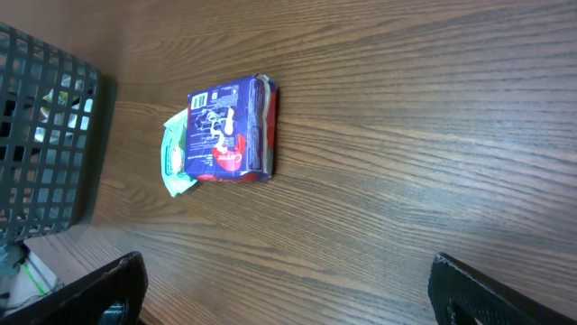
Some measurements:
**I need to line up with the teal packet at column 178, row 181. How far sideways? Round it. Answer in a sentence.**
The lateral offset of the teal packet at column 178, row 181 from the gripper fingertips is 17 cm left.

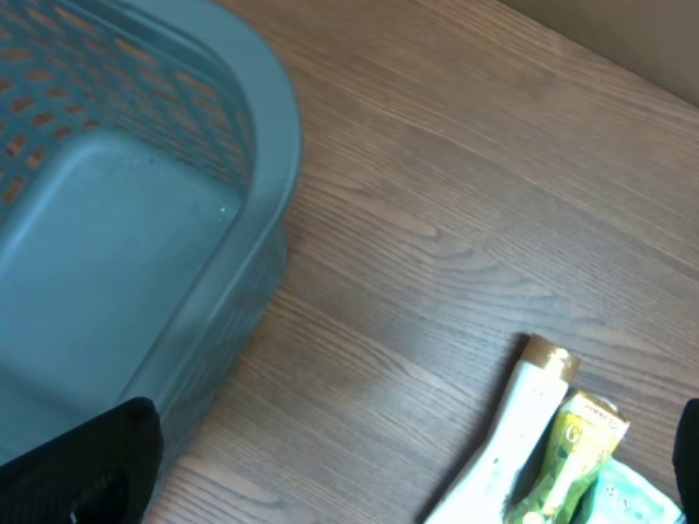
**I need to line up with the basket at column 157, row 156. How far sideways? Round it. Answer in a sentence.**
The lateral offset of the basket at column 157, row 156 from the gripper fingertips is 23 cm left.

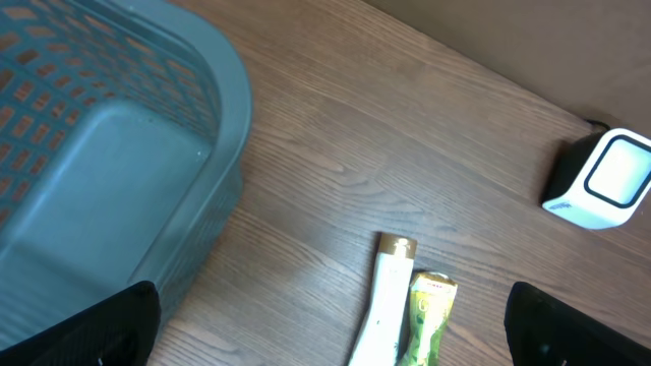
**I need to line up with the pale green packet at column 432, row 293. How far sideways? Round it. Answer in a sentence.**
The lateral offset of the pale green packet at column 432, row 293 from the gripper fingertips is 13 cm right.

